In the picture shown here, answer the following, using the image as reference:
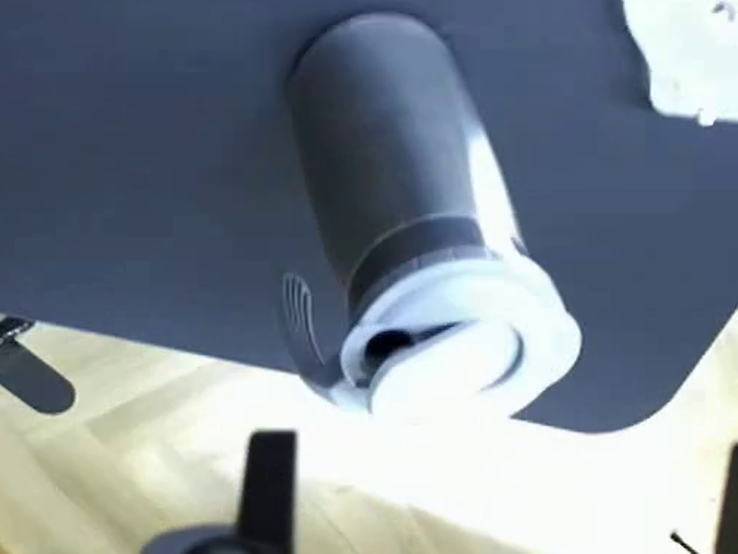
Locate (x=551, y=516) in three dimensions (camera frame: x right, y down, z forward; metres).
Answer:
(0.334, 0.441, 1.969)

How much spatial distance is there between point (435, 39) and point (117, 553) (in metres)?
1.495

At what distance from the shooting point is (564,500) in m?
1.949

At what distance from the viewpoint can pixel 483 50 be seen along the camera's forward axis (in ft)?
2.008

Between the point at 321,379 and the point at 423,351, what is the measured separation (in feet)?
0.222

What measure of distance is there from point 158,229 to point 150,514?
1272 mm

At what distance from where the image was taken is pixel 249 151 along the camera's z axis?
627 mm

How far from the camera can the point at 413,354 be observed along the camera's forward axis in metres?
0.414

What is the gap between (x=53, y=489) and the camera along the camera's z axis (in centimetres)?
174.8

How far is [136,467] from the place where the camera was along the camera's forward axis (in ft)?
5.741

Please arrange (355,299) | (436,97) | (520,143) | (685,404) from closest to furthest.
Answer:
1. (355,299)
2. (436,97)
3. (520,143)
4. (685,404)

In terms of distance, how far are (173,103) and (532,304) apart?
0.277 metres

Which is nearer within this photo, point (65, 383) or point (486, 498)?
point (65, 383)

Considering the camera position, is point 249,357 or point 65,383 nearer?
point 249,357

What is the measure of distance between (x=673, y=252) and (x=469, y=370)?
0.328 metres

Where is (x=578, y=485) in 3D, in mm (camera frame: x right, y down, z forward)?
(374, 376, 1934)

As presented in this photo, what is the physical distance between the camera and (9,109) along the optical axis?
59.2 centimetres

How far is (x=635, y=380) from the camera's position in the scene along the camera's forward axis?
773mm

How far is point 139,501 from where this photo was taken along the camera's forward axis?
179.4cm

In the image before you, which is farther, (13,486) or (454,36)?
(13,486)

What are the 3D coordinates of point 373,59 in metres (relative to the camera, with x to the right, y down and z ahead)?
(0.001, -0.106, 0.545)

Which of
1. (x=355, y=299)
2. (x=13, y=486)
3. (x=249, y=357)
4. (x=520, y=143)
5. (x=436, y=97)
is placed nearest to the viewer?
(x=355, y=299)

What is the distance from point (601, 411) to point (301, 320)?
333 mm
